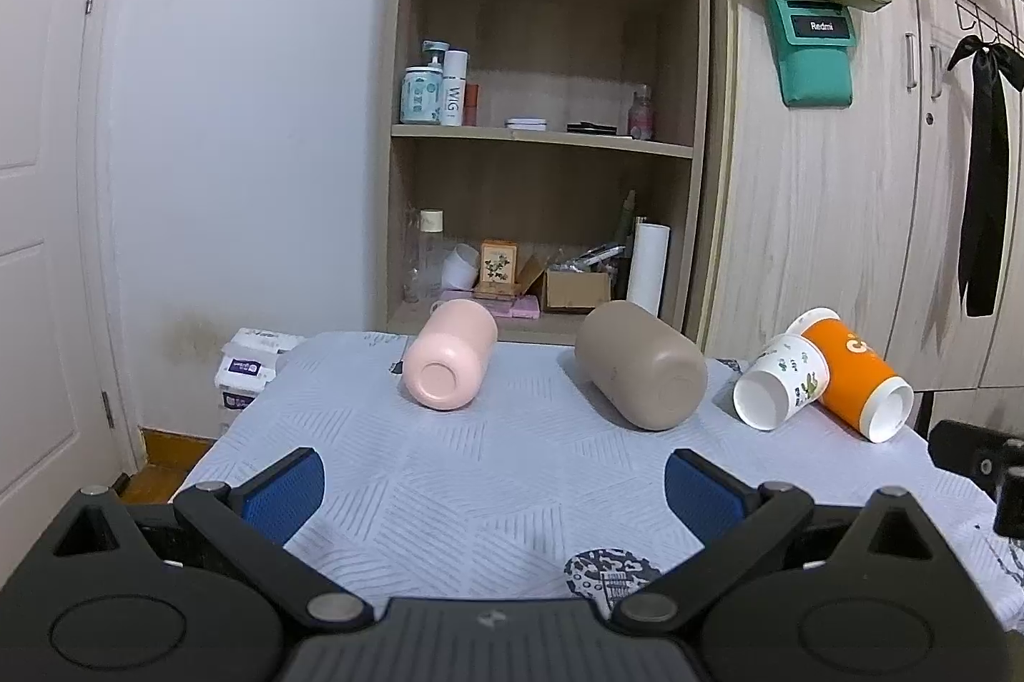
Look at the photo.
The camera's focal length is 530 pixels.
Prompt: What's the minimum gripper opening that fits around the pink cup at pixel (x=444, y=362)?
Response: About 56 millimetres.

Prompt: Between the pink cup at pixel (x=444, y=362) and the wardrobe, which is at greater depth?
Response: Farther: the wardrobe

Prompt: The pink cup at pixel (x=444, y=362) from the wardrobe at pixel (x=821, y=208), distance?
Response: They're about 656 millimetres apart.

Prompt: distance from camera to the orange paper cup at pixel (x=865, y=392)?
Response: Somewhere near 362 millimetres.

